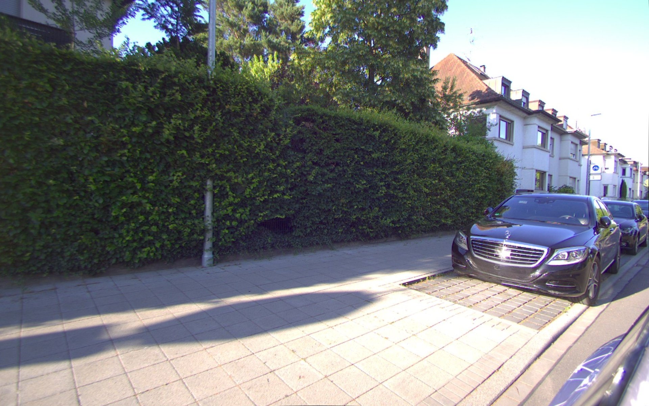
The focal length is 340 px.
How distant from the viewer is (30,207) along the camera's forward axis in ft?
13.3

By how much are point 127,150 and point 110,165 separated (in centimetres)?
29

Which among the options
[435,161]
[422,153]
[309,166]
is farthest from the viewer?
[435,161]

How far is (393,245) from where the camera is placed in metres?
8.06

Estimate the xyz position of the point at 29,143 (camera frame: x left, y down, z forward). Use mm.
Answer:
(3404, -623, 3927)

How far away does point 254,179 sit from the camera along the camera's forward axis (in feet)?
19.4

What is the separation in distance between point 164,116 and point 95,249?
1.98 metres

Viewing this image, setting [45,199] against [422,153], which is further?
[422,153]

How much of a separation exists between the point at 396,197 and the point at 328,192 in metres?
2.27

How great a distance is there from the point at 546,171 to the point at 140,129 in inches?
1116

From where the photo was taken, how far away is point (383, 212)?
331 inches

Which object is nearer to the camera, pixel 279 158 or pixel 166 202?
pixel 166 202

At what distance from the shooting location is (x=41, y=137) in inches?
157

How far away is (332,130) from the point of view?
7.02m

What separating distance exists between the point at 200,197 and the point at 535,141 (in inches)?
972

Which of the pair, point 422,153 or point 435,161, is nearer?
point 422,153

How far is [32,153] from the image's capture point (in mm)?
3978

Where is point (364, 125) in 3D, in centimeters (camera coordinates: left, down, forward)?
(-99, -159, 757)

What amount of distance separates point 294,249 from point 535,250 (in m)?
4.16

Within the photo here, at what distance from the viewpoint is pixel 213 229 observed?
18.3 feet

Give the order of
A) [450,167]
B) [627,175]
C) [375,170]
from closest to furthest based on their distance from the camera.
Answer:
[375,170] → [450,167] → [627,175]

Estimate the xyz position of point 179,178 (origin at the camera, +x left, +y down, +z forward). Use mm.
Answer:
(2158, -307, 5144)

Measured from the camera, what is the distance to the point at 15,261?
4081mm
